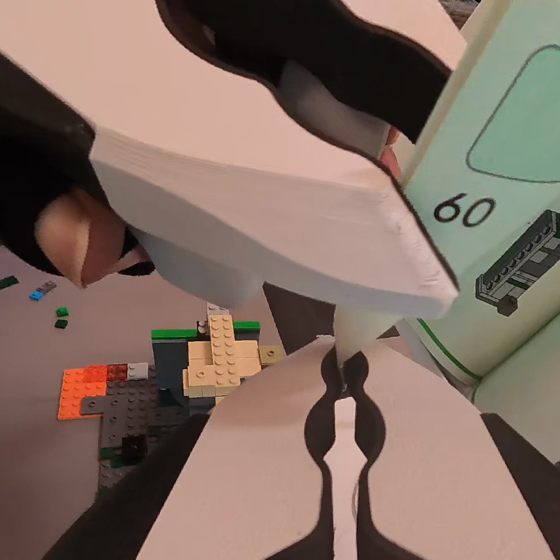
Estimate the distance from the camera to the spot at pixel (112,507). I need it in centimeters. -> Around 7 centimeters
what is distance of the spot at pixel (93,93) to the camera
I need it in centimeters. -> Around 8 centimeters
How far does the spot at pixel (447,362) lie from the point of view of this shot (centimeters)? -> Around 21 centimeters
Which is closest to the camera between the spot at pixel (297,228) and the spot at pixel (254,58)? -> The spot at pixel (297,228)
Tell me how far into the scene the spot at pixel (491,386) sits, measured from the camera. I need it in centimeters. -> Around 20 centimeters
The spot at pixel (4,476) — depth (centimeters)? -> Around 33 centimeters
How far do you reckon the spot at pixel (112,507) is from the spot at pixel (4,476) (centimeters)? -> Around 32 centimeters
